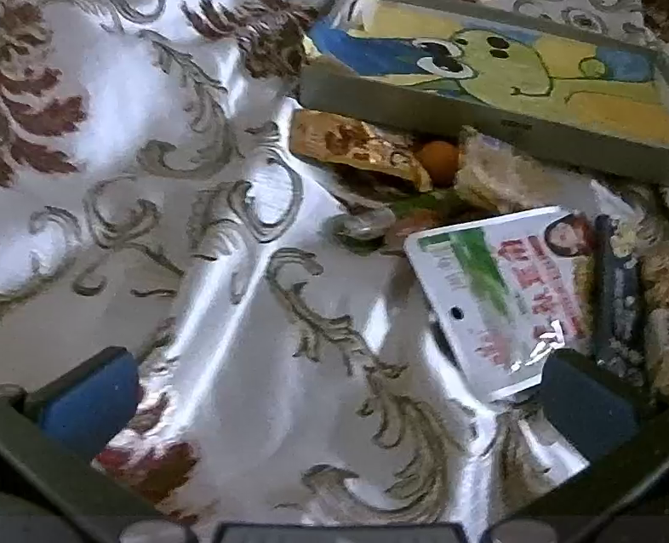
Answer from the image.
Query: depth of the spot at pixel (258,448)
(in cm)
Result: 26.0
Query: Which of these two is further from the camera: the spot at pixel (261,92), the spot at pixel (539,463)?
Result: spot at pixel (261,92)
Query: depth of the spot at pixel (561,111)
(in cm)
Result: 53.2
Query: what depth is the spot at pixel (420,263) at
(in cm)
Result: 33.1
Query: Work out how far the spot at pixel (21,259) is from the camera's viewpoint. (in cm)
Result: 29.1
Query: How far does the camera sit from the spot at pixel (196,237)? (in cm)
Result: 32.9
